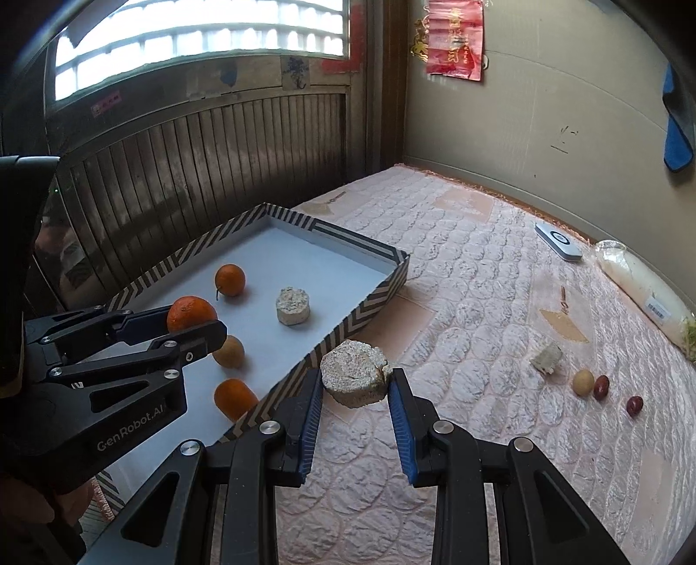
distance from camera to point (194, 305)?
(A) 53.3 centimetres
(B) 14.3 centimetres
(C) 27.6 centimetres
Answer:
(B)
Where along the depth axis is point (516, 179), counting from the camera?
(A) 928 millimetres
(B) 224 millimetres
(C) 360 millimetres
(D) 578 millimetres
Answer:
(D)
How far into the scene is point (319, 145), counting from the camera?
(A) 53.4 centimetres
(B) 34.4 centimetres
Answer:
(A)
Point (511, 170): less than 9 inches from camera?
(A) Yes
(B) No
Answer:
(B)
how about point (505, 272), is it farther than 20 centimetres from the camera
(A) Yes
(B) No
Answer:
(A)
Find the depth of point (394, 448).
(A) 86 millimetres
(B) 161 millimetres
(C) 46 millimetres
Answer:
(B)
